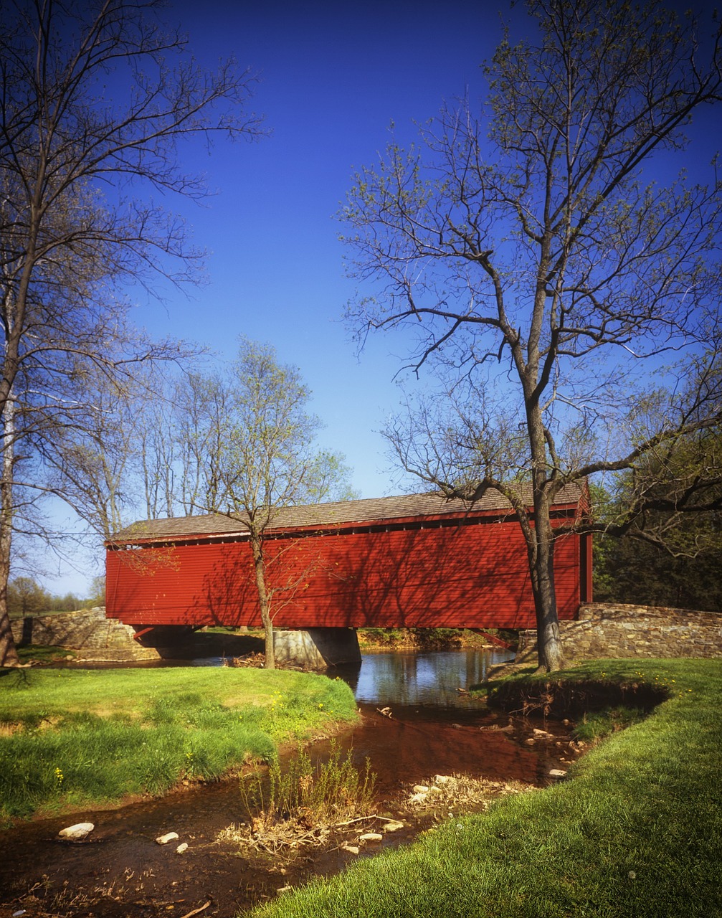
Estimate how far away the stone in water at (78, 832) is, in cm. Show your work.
Opposite edges: (57, 836), (94, 826)
True size ≈ 37.2 cm
Size in pixels = √((94 − 57)² + (836 − 826)²) = 38 px
Focal length ≈ 600 px
Depth = focal length × true size ÷ size in pixels = 600 × 37.2 ÷ 38 = 587.4 cm
